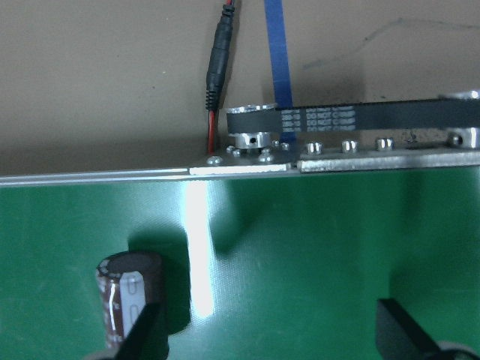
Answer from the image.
side-to-side offset of the capacitor from fingertips
6.3 cm to the left.

For pointing straight at the capacitor, is the needed shift up or down in the camera frame?
Up.

